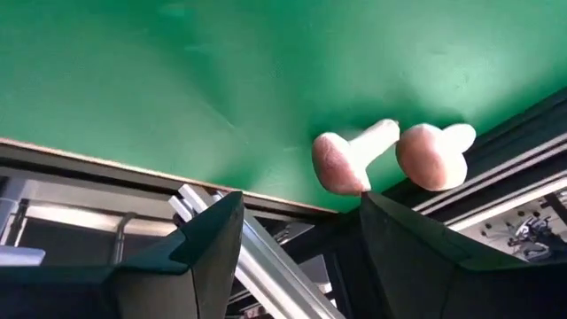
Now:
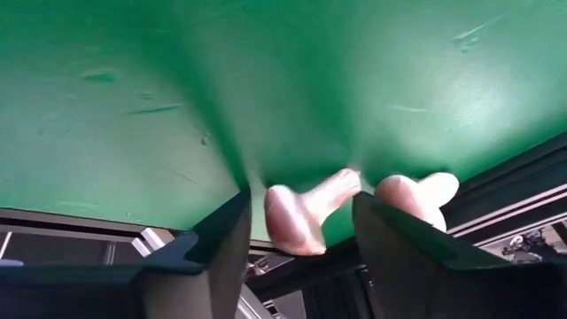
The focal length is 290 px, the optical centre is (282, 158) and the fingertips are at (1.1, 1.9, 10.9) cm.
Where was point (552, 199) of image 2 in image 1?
[557, 151]
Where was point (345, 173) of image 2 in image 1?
[387, 122]
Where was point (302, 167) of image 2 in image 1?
[339, 119]
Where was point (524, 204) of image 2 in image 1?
[534, 155]
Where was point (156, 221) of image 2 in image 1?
[197, 174]
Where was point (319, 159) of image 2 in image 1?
[355, 109]
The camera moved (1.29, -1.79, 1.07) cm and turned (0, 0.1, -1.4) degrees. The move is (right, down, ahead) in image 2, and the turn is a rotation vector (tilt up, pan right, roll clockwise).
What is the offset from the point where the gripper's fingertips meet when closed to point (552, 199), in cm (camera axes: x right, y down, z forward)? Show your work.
In image 1: (557, 151)
Lens distortion: small
Corrected for the turn = (557, 151) rotated by (0, -0.1, 1.4) degrees = (556, 158)
Shift in y = 158 − 199 = -41 px
Pixels from centre = 158 − 158 = 0 px
Depth = (focal length × move down − pixels from centre × move ahead) ÷ shift = (290 × (-1.79) − 0 × 1.07) ÷ (-41) = (-519.1 − 0) ÷ (-41) = -519.1 ÷ (-41) = 12.7 cm
Right of the camera ≈ 12.0 cm
Down from the camera ≈ 1.8 cm
From the fingertips = (right, down, depth) − fingertips = (12.0, 1.8, 12.7) − (1.1, 1.9, 10.9) = (10.9, -0.1, 1.8) cm
Would the fingertips close on that exact spot? no
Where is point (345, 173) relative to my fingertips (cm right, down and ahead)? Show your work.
In image 1: (387, 122)
Lens distortion: small
Corrected for the turn = (387, 122) rotated by (0, -0.1, 1.4) degrees = (387, 125)
Shift in y = 125 − 173 = -48 px
Pixels from centre = 125 − 158 = -33 px
Depth = (focal length × move down − pixels from centre × move ahead) ÷ shift = (290 × (-1.79) − (-33) × 1.07) ÷ (-48) = (-519.1 − (-35.31)) ÷ (-48) = -483.79 ÷ (-48) = 10.1 cm
Right of the camera = (x − centre x) × depth ÷ focal length = (345 − 282) × 10.1 ÷ 290 = 2.2 cm
Down from the camera = (y − centre y) × depth ÷ focal length = (173 − 158) × 10.1 ÷ 290 = 0.5 cm
From the fingertips = (right, down, depth) − fingertips = (2.2, 0.5, 10.1) − (1.1, 1.9, 10.9) = (1.1, -1.4, -0.8) cm
Would the fingertips close on that exact spot? maybe
